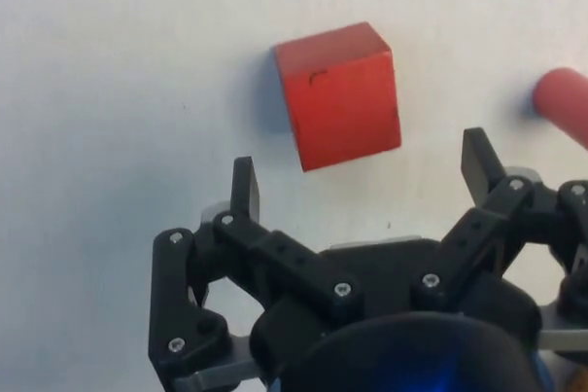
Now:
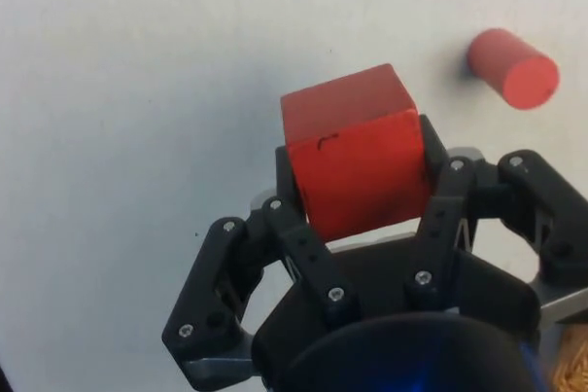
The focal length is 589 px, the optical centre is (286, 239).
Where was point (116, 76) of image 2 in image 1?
[148, 73]
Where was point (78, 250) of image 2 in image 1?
[69, 267]
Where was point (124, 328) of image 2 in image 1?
[109, 356]
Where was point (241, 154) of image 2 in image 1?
[276, 174]
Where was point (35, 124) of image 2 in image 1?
[41, 118]
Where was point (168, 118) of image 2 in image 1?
[201, 127]
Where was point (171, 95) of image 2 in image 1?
[209, 102]
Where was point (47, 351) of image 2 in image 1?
[12, 378]
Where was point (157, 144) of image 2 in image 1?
[184, 155]
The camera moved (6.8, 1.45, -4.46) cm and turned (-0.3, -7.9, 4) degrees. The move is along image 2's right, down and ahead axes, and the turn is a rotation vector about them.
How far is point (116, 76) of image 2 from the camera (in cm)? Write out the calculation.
In image 1: (148, 73)
Lens distortion: small
Corrected for the turn = (148, 73) rotated by (0.3, 7.9, -4) degrees = (220, 81)
Shift in x = 220 - 116 = 104 px
Pixels from centre = 220 - 286 = -66 px
Depth = (focal length * move right - pixels from centre * move ahead) / shift = (589 * 6.8 - (-66) * (-4.46)) / 104 = (4005.2 - 294.36) / 104 = 3710.84 / 104 = 35.7 cm
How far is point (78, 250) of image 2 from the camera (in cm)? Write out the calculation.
In image 1: (69, 267)
Lens distortion: small
Corrected for the turn = (69, 267) rotated by (0.3, 7.9, -4) degrees = (160, 275)
Shift in x = 160 - 78 = 82 px
Pixels from centre = 160 - 286 = -126 px
Depth = (focal length * move right - pixels from centre * move ahead) / shift = (589 * 6.8 - (-126) * (-4.46)) / 82 = (4005.2 - 561.96) / 82 = 3443.24 / 82 = 42.0 cm
